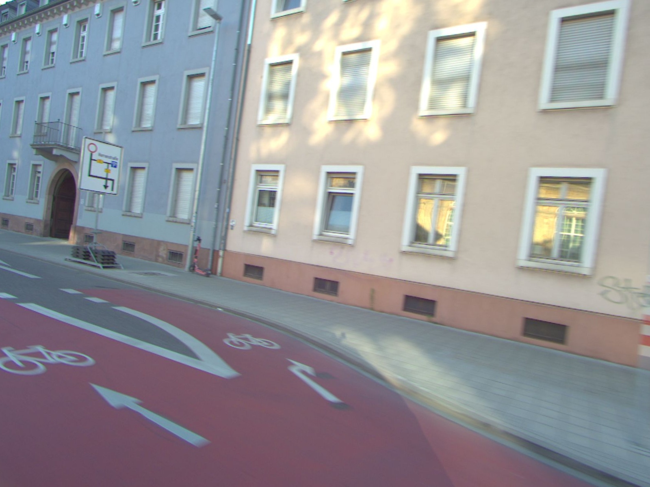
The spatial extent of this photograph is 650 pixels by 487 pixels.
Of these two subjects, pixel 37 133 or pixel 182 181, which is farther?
pixel 37 133

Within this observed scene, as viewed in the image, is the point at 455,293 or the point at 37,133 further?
the point at 37,133

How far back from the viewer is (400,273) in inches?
408

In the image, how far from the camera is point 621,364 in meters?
7.66

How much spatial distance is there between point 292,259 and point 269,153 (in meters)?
3.47

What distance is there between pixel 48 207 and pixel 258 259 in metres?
14.2

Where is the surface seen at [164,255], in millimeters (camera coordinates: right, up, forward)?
(-6081, -451, 15328)

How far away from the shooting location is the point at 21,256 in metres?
13.2

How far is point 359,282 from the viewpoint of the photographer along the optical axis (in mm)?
10888

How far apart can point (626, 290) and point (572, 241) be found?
1.40m

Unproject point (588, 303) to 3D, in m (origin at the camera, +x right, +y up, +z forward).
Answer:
(5.43, -1.20, 8.10)

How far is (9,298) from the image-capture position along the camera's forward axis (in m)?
6.78

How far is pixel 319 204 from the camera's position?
11.8 m

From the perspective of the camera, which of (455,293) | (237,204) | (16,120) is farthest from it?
(16,120)

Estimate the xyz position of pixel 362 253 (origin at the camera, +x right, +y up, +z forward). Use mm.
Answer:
(1042, -261, 10982)

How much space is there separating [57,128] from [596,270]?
2111 cm

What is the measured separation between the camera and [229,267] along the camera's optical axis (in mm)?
13578

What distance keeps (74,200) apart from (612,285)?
23.5 m

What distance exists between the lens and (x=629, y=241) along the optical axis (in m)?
7.82

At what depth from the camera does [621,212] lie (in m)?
7.93

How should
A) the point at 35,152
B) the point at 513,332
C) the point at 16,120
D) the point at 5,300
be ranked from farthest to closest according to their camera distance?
1. the point at 16,120
2. the point at 35,152
3. the point at 513,332
4. the point at 5,300

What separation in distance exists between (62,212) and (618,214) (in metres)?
23.5

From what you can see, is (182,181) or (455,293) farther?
(182,181)
